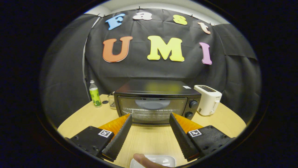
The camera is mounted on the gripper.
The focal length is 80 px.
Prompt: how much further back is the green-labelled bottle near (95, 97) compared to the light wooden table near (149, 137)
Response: 14.5 cm

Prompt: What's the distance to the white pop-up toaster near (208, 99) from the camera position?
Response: 30.9 cm

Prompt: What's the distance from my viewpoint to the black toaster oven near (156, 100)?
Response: 24.3 cm

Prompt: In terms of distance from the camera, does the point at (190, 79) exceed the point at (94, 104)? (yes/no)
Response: yes

